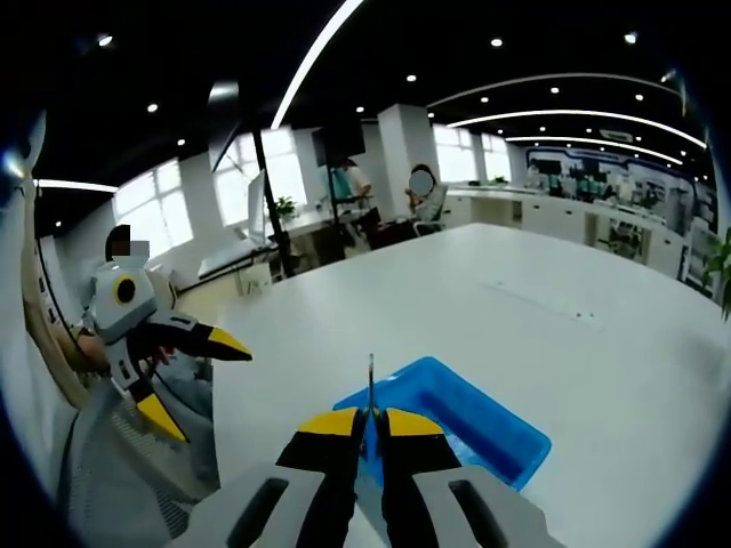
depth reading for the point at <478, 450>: 0.18m
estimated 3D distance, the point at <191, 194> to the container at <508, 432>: 4.61m
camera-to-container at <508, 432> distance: 0.16m
